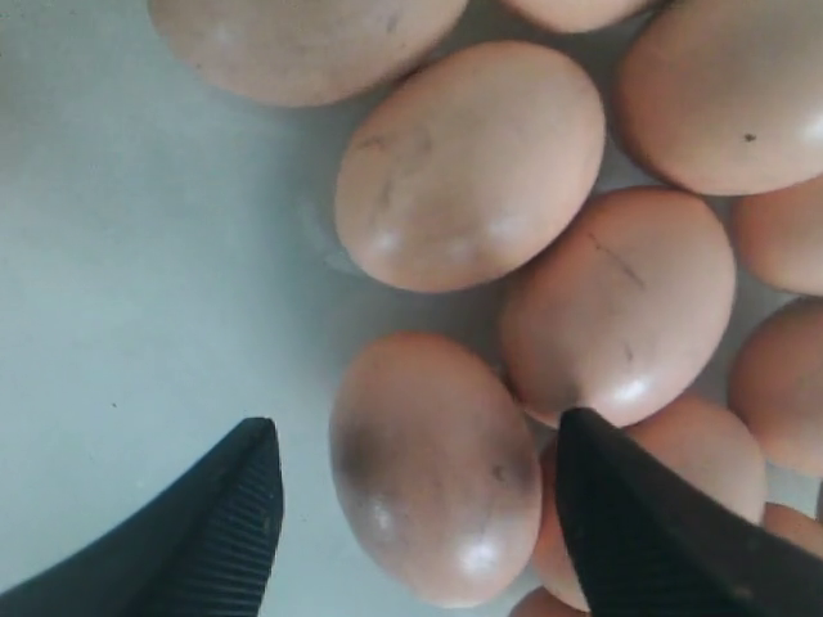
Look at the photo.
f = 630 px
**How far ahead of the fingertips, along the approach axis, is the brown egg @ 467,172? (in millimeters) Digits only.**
7

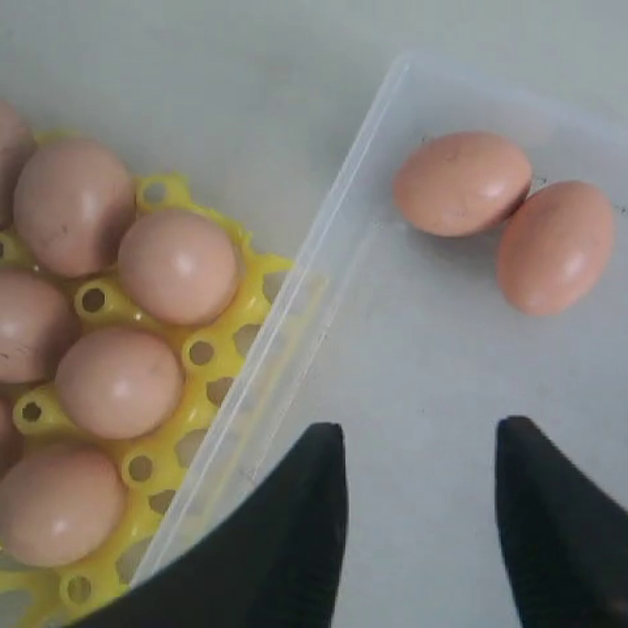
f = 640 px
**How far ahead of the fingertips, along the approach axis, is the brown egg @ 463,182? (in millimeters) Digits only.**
152

